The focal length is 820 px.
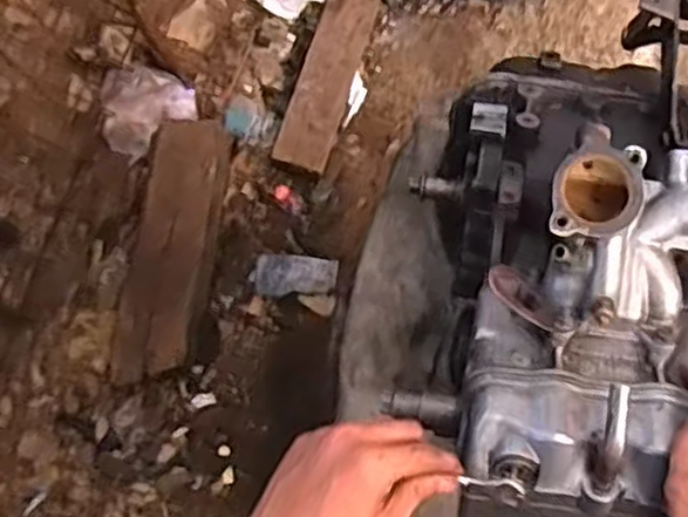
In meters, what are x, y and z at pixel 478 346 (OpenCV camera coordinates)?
(0.098, 0.062, 0.575)

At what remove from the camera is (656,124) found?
2.312 ft

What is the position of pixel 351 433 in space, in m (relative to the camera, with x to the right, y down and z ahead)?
(0.007, 0.099, 0.480)

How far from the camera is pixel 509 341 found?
566mm

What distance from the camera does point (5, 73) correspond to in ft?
4.600

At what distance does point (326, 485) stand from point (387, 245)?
1.411ft

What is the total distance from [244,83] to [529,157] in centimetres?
93.8

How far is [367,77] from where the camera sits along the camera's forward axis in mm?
1579

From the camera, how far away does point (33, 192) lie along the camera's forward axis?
140.7 cm

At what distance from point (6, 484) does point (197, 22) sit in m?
0.830

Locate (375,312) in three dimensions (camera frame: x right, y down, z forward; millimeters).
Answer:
(38, 54, 856)

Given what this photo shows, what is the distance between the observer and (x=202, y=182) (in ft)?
4.589

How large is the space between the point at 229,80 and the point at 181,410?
1.919 feet

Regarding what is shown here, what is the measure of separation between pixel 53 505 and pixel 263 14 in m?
0.906

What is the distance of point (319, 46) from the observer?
5.021ft

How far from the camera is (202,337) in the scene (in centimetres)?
142.3

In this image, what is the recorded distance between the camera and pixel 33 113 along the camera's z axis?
1443 mm
